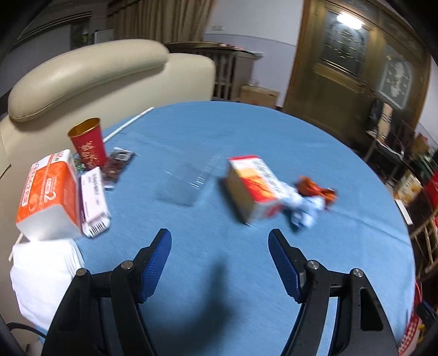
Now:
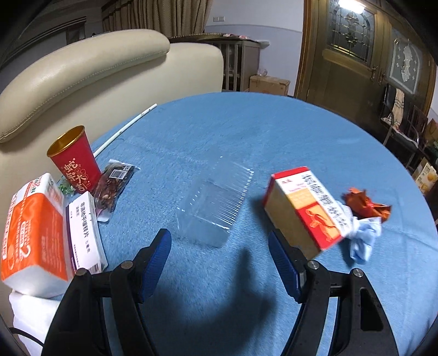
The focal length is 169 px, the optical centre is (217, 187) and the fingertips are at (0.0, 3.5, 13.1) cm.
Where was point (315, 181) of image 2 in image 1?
[263, 165]
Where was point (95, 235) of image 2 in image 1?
[104, 195]
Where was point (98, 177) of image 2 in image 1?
[106, 158]
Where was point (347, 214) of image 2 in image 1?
[289, 189]
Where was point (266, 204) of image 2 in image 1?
[228, 181]
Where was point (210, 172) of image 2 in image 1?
[190, 159]
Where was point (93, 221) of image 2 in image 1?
[102, 187]
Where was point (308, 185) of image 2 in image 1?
[255, 166]
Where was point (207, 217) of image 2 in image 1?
[184, 187]
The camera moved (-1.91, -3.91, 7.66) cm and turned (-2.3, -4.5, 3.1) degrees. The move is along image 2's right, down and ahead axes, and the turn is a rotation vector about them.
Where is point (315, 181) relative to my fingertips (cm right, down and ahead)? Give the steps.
Same point in image 1: (263, 165)
Lens distortion: too large to triangulate
Depth ≈ 14.1 cm
Right of the camera ≈ 9.3 cm
Down from the camera ≈ -0.6 cm
From the fingertips = (right, down, depth) - fingertips = (9.3, -0.6, 14.1) - (0.0, 3.5, 13.1) = (9.3, -4.1, 1.0) cm
Would closing now pinch that exact spot? no
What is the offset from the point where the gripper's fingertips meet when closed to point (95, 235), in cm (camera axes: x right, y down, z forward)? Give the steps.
Same point in image 1: (104, 195)
Lens distortion: too large to triangulate
Depth ≈ 13.6 cm
Right of the camera ≈ -12.7 cm
Down from the camera ≈ 5.0 cm
From the fingertips = (right, down, depth) - fingertips = (-12.7, 5.0, 13.6) - (0.0, 3.5, 13.1) = (-12.7, 1.5, 0.5) cm
Would closing now pinch that exact spot? no
